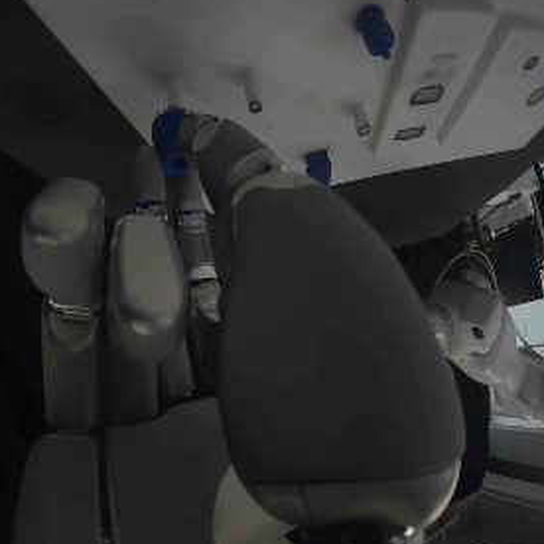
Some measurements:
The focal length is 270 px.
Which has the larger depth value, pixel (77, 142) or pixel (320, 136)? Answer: Pixel (320, 136).
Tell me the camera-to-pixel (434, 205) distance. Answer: 0.379 meters.
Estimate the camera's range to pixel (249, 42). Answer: 0.102 meters.
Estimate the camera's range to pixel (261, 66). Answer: 0.116 meters.
